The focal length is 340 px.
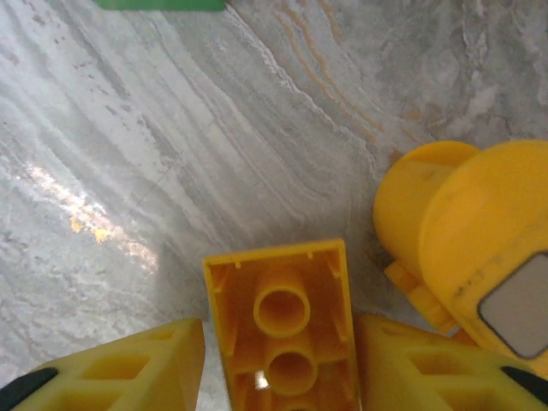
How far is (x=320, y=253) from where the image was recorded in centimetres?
8.0

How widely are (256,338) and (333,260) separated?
0.099ft

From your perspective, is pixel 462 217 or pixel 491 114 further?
pixel 491 114

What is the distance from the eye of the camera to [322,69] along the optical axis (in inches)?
3.50

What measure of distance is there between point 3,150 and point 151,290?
0.185 ft

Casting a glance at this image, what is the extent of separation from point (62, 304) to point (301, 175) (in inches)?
3.21

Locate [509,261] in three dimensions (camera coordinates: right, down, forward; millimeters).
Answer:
(47, 11, 66)

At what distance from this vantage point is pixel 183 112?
90 millimetres

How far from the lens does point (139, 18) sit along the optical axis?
0.086m

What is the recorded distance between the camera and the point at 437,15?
8.7 centimetres

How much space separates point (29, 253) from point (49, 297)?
1.4 cm

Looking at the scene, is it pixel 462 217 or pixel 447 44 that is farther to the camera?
pixel 447 44

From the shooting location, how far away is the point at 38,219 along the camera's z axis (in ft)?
0.312

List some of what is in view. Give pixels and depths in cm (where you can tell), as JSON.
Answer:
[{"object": "orange-yellow lego", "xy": [280, 321], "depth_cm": 8.1}, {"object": "orange ring-shaped lego", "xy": [461, 240]}]

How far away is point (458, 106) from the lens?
0.298ft

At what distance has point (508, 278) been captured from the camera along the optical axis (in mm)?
67

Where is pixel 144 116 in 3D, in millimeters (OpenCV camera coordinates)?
(-35, -24, 90)
